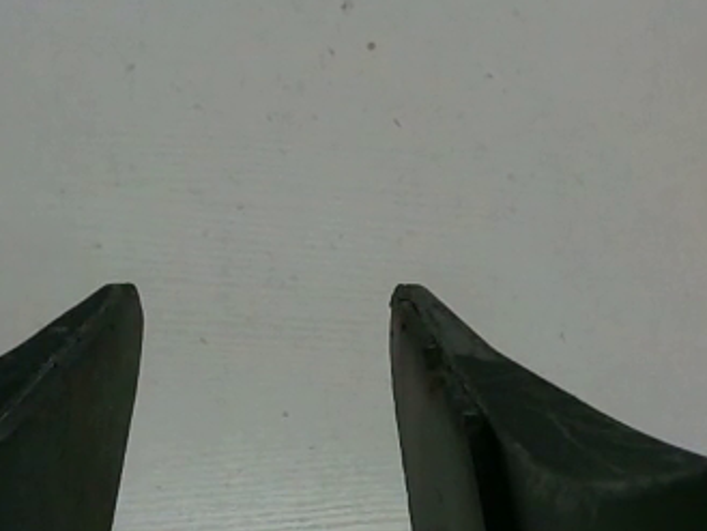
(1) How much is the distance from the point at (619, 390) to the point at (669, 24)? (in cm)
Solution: Looks like 25.0 cm.
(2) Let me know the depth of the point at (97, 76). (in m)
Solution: It's 0.349 m away.
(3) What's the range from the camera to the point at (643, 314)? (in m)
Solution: Its depth is about 0.412 m.
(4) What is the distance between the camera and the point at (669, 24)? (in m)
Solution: Looks like 0.516 m.
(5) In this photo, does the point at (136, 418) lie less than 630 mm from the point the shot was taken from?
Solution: yes
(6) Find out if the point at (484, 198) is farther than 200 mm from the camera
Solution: yes
